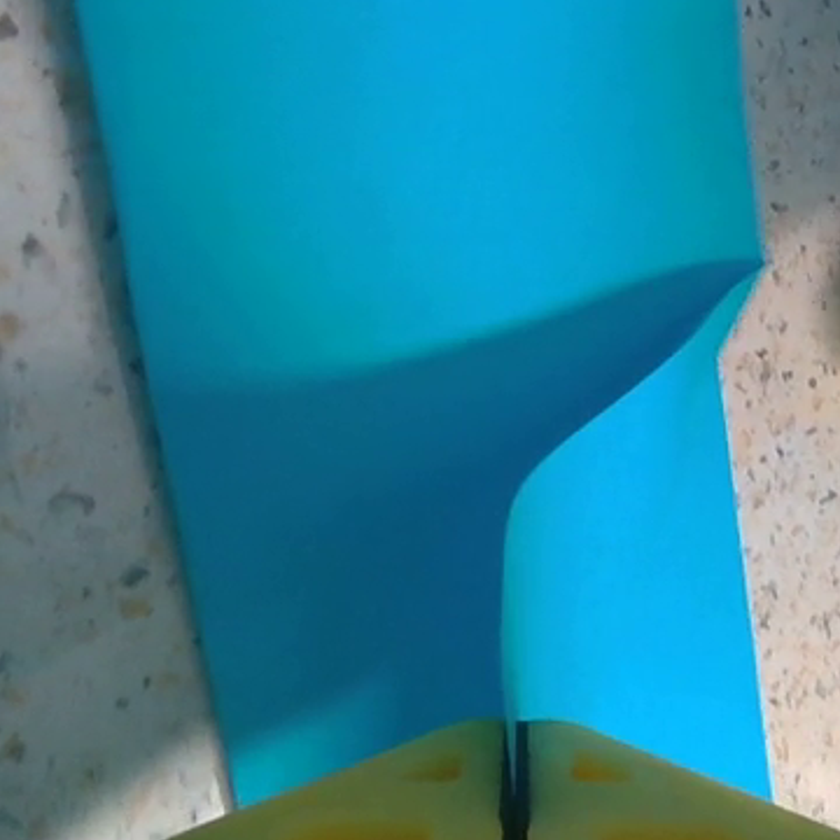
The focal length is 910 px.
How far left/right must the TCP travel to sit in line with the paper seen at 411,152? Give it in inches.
That's 0.6 in to the left.
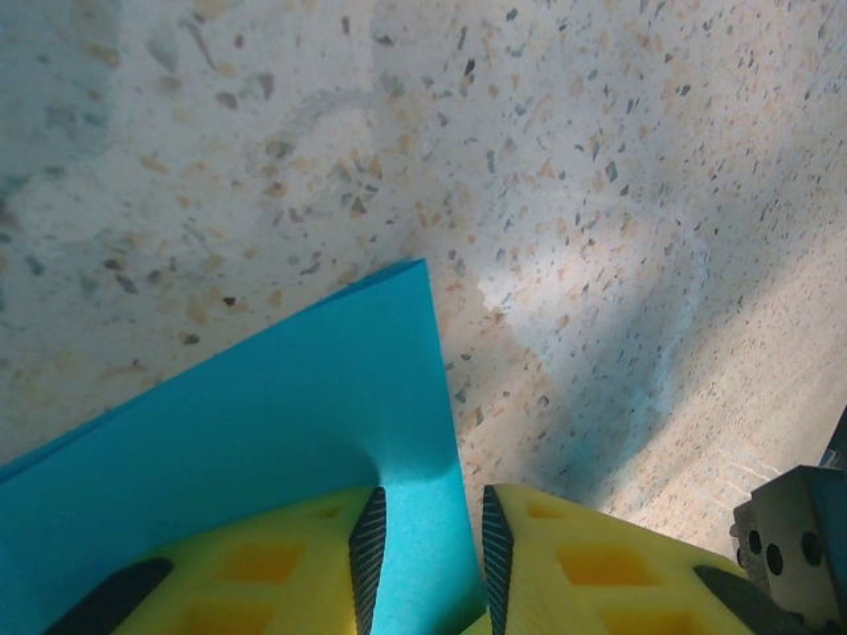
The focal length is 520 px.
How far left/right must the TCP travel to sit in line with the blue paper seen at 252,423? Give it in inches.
That's 0.9 in to the left.
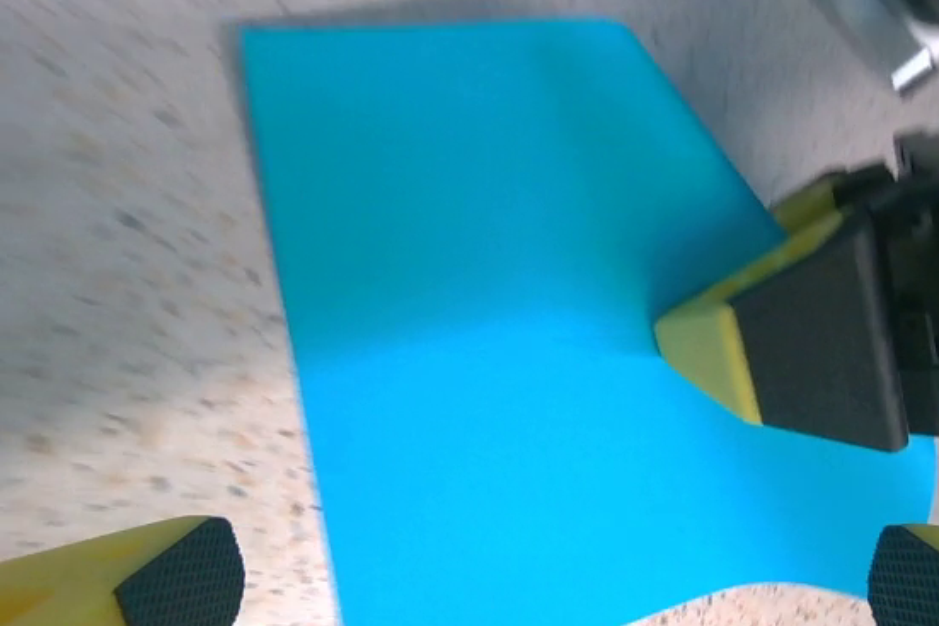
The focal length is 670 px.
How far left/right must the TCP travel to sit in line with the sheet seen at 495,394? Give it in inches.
That's 0.7 in to the left.
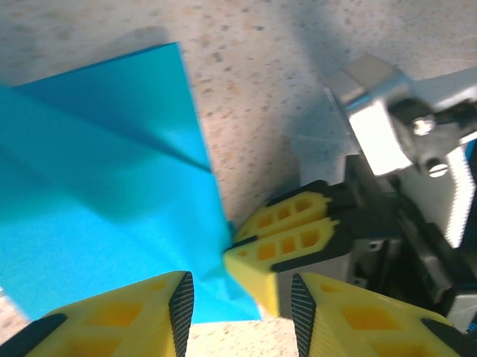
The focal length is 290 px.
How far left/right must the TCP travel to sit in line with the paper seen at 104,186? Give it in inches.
That's 2.1 in to the left.
